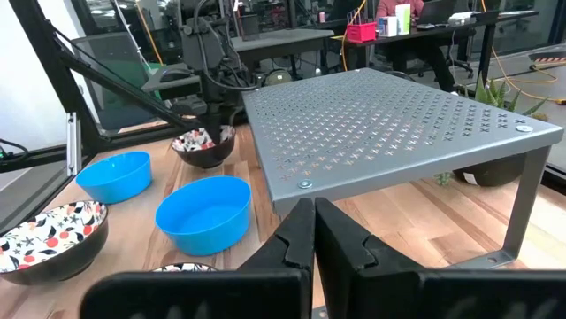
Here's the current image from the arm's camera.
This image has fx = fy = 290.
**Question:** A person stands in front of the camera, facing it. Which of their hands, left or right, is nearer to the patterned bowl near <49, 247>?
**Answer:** right

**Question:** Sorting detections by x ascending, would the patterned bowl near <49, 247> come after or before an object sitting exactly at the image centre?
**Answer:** before

